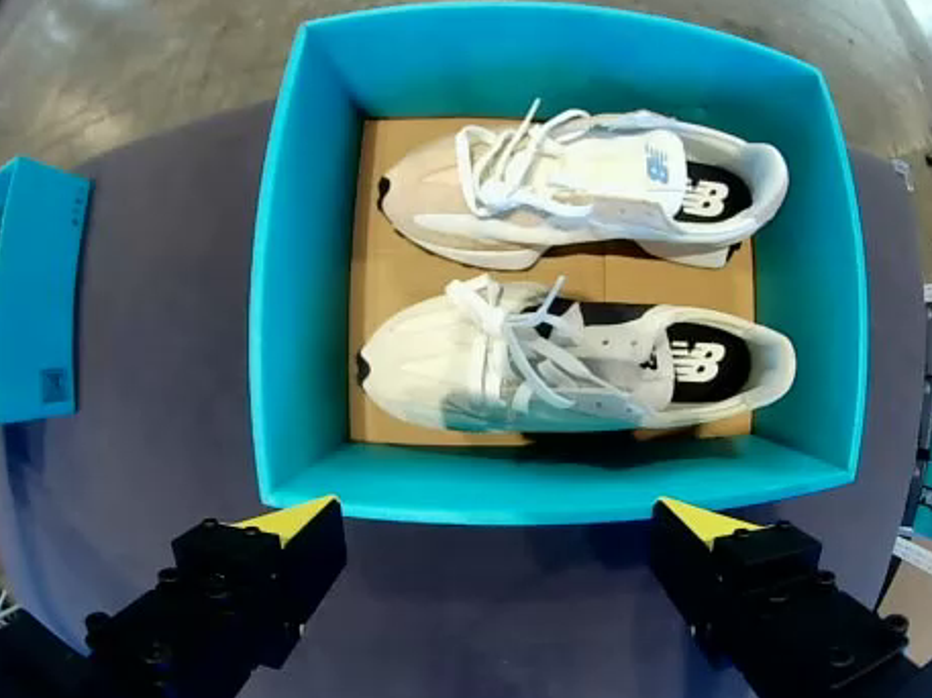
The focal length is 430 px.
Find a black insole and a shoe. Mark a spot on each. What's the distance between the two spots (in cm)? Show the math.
Black insole: at (718, 192), depth ≈ 28.7 cm
Shoe: at (492, 356), depth ≈ 25.2 cm
Difference across the image ≈ 21.5 cm
Depth difference = 28.7 - 25.2 = 3.5 cm
Straight-line distance = √(difference across the image² + depth difference²) = √(21.5² + 3.5²) = 21.8 cm
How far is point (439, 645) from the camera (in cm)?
34.5
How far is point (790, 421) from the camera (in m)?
0.282
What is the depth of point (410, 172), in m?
0.269
